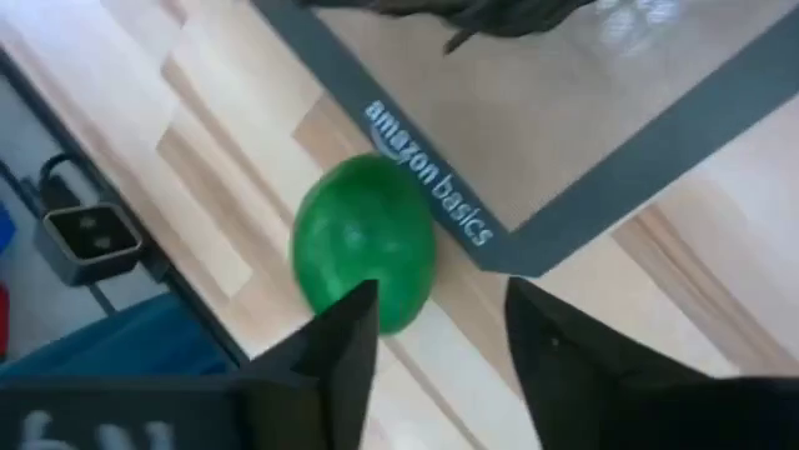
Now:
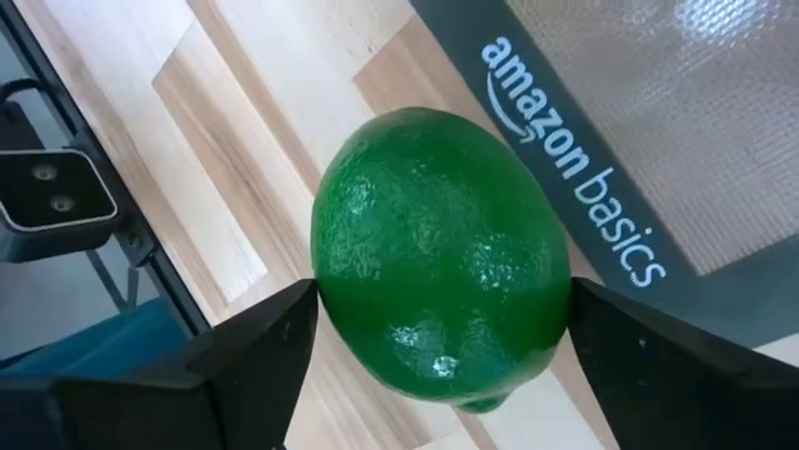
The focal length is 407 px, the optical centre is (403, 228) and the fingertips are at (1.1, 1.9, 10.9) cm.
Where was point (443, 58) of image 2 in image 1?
[345, 115]
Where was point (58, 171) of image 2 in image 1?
[96, 221]
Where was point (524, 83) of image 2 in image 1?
[394, 127]
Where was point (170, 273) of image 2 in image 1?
[182, 282]
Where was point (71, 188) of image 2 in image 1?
[107, 231]
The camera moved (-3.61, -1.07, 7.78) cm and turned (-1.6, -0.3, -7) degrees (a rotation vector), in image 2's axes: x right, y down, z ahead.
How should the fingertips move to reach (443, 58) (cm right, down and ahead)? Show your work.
Same point in image 1: (345, 115)
Lens distortion: small
Without the rotation = (345, 115) rotated by (1.6, 0.3, 7) degrees = (362, 97)
Disparity in x = 362 - 443 = -81 px
Pixels from centre = 362 - 403 = -41 px
Depth = (focal length × move right - pixels from centre × move ahead) / disparity = (407 × (-3.61) - (-41) × 7.78) / (-81) = (-1469.27 - (-318.98)) / (-81) = -1150.29 / (-81) = 14.2 cm
Right of the camera = (x - centre x) × depth / focal length = (443 - 403) × 14.2 / 407 = 1.4 cm
Down from the camera = (y - centre y) × depth / focal length = (58 - 228) × 14.2 / 407 = -5.9 cm
From the fingertips = (right, down, depth) - fingertips = (1.4, -5.9, 14.2) - (1.1, 1.9, 10.9) = (0.3, -7.8, 3.3) cm
Is that point where the fingertips would close? no
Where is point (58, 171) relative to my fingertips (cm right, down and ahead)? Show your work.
Same point in image 1: (96, 221)
Lens distortion: small
Without the rotation = (96, 221) rotated by (1.6, 0.3, 7) degrees = (102, 173)
Disparity in x = 102 - 58 = 44 px
Pixels from centre = 102 - 403 = -301 px
Depth = (focal length × move right - pixels from centre × move ahead) / disparity = (407 × (-3.61) - (-301) × 7.78) / 44 = (-1469.27 - (-2341.78)) / 44 = 872.51 / 44 = 19.8 cm
Right of the camera ≈ -17.1 cm
Down from the camera ≈ -2.8 cm
From the fingertips = (right, down, depth) - fingertips = (-17.1, -2.8, 19.8) - (1.1, 1.9, 10.9) = (-18.2, -4.7, 8.9) cm
Is that point where the fingertips would close? no
